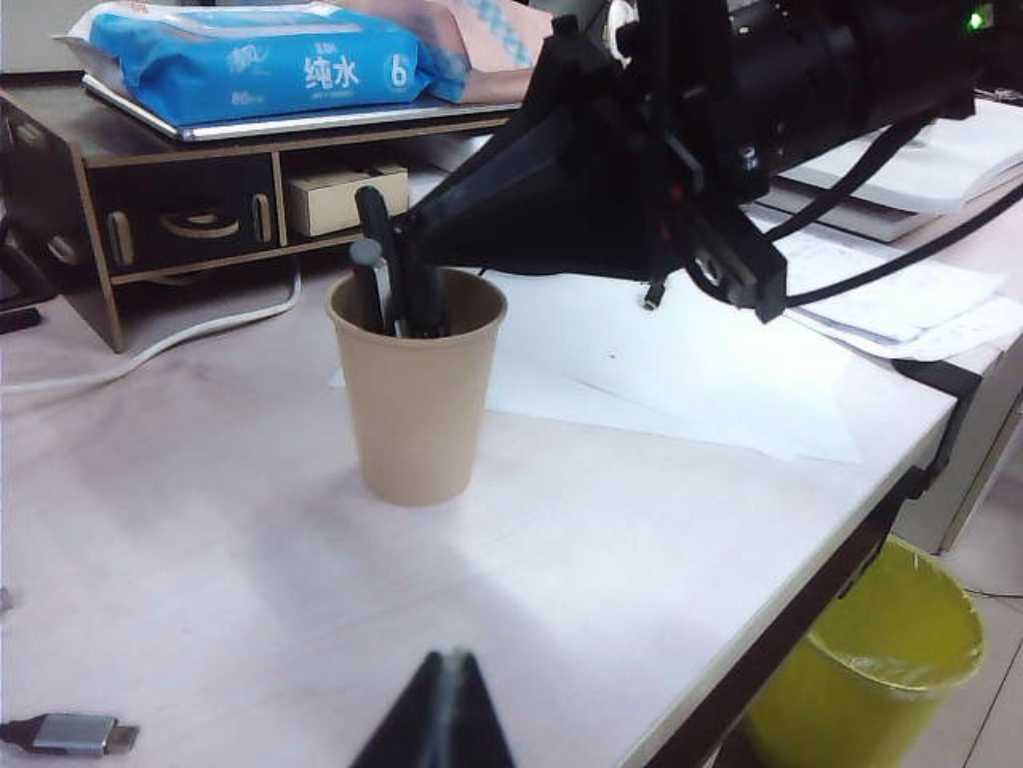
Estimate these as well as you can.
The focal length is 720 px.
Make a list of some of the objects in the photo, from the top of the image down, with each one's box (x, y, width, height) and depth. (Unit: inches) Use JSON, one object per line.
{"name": "pink plastic package", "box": [331, 0, 220, 102], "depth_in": 20.0}
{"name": "blue wet wipes pack", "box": [72, 2, 361, 123], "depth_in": 15.4}
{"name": "silver laptop", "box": [83, 74, 436, 68], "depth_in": 19.9}
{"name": "small cardboard box", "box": [286, 165, 123, 72], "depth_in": 18.7}
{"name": "white paper sheet", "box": [778, 232, 229, 110], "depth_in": 22.6}
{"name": "white cable", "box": [0, 262, 302, 133], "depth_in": 17.8}
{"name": "brown paper cup", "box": [326, 270, 181, 236], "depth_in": 11.8}
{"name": "white paper sheet", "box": [488, 272, 372, 190], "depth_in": 18.7}
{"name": "white paper sheet", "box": [790, 296, 233, 66], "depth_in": 22.3}
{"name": "yellow trash bin", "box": [745, 538, 240, 230], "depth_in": 29.4}
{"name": "gray USB connector", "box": [0, 714, 139, 43], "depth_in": 8.7}

